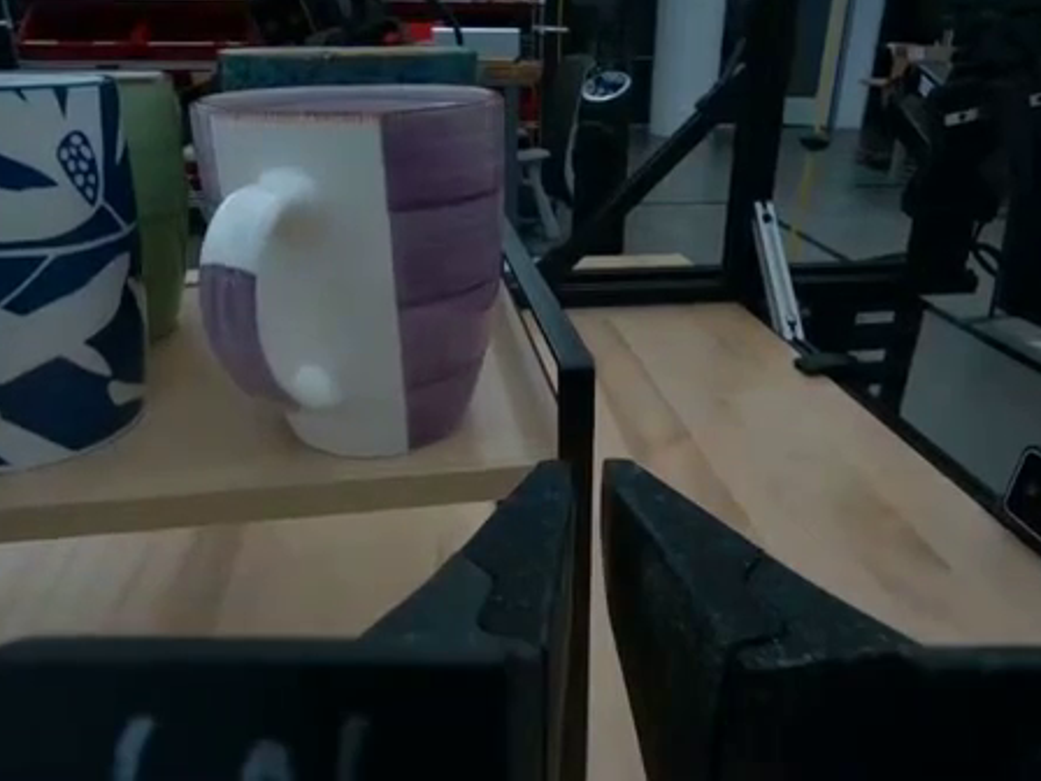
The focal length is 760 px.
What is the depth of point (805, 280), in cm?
81.5
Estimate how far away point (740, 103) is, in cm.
76.1
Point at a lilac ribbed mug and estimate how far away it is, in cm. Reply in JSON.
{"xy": [349, 282], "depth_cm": 19.3}
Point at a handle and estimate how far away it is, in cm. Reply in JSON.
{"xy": [268, 219], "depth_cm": 16.8}
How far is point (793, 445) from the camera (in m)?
0.535
